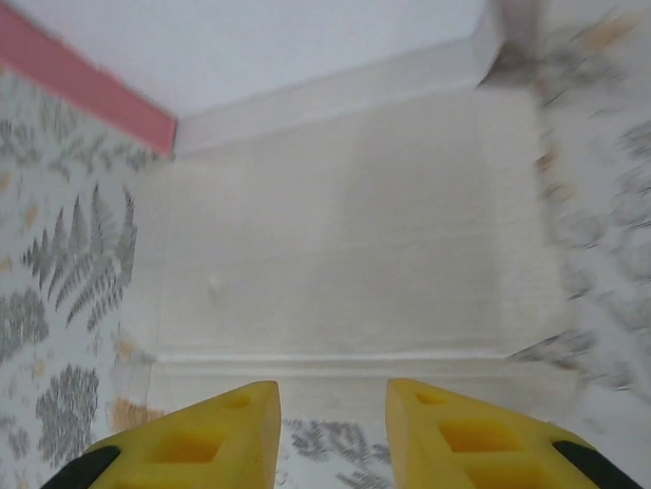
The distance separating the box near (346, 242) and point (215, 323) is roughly 3.4 in.
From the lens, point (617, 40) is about 7.1 in away.
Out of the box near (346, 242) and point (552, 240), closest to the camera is point (552, 240).
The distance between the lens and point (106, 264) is 10.9 in.
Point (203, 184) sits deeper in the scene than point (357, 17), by 2.2 in.
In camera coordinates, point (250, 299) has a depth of 8.9 in.
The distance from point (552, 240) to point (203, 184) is 7.7 in.
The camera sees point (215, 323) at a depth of 9.1 in.
